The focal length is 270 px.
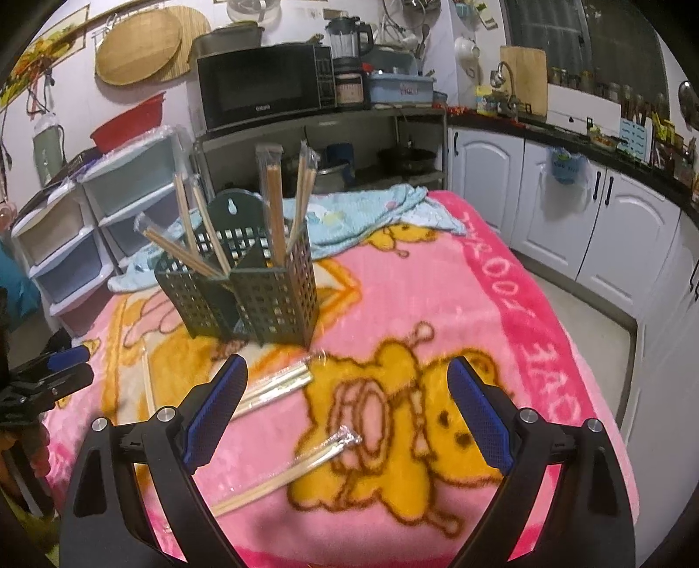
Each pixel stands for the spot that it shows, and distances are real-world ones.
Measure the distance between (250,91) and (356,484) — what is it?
3.033 ft

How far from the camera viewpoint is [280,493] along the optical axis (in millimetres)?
167

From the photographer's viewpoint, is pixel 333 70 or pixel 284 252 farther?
pixel 333 70

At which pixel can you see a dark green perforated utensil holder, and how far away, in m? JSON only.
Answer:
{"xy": [248, 288], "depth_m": 0.247}

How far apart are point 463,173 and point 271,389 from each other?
1.408 m

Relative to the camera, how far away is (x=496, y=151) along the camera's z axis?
102.0 cm

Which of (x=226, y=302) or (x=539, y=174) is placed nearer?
(x=226, y=302)

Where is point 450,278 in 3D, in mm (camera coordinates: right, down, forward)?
(146, -12, 360)

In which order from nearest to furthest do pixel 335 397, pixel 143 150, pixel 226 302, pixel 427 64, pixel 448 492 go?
pixel 448 492
pixel 335 397
pixel 226 302
pixel 143 150
pixel 427 64

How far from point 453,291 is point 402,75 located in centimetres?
112.3

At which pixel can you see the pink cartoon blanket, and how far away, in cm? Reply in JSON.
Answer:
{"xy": [502, 315], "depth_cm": 28.9}

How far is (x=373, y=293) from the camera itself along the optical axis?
353 millimetres

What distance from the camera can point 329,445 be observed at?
200mm

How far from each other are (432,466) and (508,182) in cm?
130.3

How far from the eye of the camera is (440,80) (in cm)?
122.4

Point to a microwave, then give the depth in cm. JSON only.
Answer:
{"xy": [266, 83], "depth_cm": 62.7}

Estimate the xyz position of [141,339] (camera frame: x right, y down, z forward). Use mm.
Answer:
(-318, 81, 319)

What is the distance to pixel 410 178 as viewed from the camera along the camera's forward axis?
120.5 cm

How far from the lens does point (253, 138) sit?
3.308ft

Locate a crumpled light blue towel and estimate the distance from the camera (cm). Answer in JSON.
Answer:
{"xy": [375, 209], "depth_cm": 51.6}

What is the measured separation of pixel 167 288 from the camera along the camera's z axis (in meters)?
0.266
